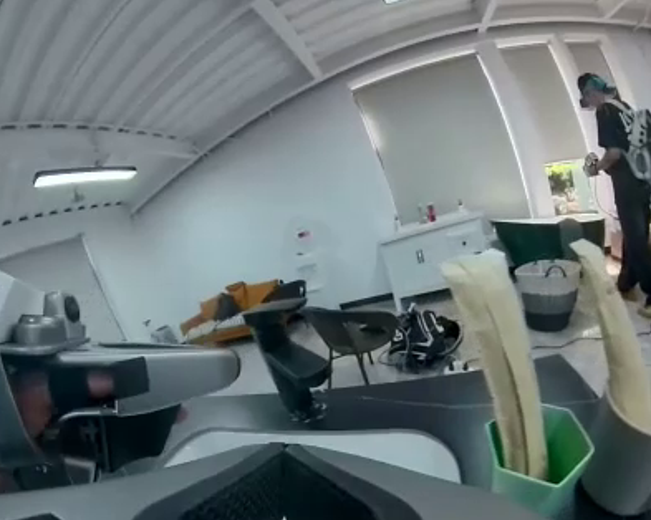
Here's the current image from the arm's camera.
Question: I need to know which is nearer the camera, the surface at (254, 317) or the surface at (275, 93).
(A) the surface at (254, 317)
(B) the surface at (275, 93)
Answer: (A)

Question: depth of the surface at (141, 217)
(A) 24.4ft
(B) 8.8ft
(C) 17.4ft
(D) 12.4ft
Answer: (D)

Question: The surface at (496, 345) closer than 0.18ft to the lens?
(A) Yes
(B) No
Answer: (B)

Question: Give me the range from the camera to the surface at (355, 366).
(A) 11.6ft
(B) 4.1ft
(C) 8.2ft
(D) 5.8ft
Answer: (D)

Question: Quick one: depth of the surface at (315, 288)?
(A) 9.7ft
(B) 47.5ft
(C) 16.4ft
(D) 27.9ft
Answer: (A)

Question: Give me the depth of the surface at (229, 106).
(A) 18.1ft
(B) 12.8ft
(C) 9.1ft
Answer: (C)

